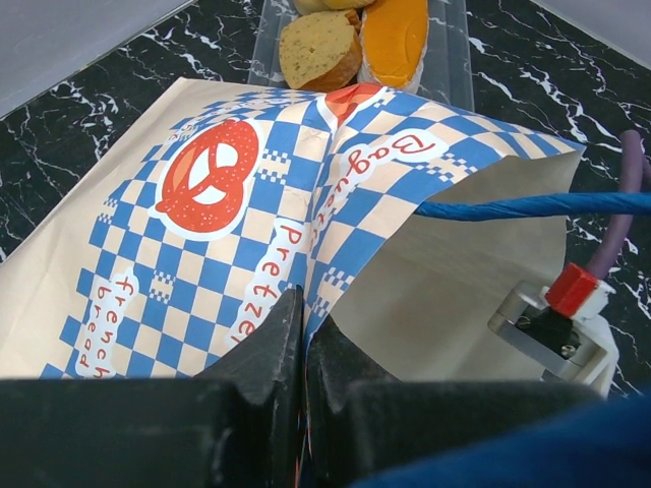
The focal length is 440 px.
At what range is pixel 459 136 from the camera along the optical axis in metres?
0.133

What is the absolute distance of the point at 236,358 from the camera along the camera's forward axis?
0.292 feet

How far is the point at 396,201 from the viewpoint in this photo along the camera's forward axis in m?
0.118

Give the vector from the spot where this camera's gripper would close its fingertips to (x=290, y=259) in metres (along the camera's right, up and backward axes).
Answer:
(-0.005, 0.015, -0.007)

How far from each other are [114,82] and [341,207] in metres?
0.486

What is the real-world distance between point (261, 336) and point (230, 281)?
6.3 centimetres

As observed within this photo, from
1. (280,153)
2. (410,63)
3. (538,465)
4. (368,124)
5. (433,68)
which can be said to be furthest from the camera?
(433,68)

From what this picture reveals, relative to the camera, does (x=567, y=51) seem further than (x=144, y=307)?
Yes

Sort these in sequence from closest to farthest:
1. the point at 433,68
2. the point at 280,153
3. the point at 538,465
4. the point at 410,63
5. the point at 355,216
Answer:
1. the point at 538,465
2. the point at 355,216
3. the point at 280,153
4. the point at 410,63
5. the point at 433,68

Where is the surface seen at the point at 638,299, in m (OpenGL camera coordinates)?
(0.284, -0.050, -0.406)

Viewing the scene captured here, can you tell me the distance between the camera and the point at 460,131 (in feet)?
0.444

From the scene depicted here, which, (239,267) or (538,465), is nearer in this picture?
(538,465)

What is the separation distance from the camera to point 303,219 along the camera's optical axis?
15.8cm

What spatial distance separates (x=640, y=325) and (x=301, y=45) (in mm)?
430

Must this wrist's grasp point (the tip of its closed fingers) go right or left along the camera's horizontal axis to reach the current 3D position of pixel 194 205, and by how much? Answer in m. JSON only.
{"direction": "left", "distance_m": 0.045}

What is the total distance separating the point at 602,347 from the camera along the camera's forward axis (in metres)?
0.174

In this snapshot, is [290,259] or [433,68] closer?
[290,259]

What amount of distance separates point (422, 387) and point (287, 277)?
0.123 meters

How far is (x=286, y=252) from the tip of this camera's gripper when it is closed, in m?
0.020

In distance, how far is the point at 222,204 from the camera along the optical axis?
0.558 feet

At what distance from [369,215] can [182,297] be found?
0.089 meters

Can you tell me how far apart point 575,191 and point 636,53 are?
0.233m

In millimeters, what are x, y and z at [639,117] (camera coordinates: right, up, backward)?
(345, 139, -493)

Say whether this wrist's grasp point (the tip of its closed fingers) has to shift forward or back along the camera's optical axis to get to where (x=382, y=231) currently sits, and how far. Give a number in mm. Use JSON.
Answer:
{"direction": "back", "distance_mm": 36}

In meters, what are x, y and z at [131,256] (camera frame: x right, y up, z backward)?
(-0.082, -0.005, -0.182)

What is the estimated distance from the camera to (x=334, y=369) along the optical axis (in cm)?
8.3

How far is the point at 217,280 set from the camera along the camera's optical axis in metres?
0.164
